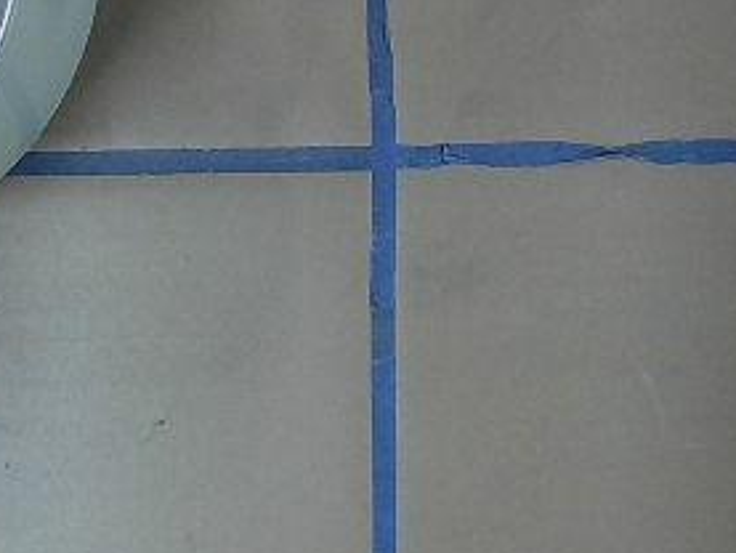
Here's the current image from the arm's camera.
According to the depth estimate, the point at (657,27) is 487 mm from the camera.
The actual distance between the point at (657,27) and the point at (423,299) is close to 143 mm.
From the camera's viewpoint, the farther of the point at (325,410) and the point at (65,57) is the point at (325,410).
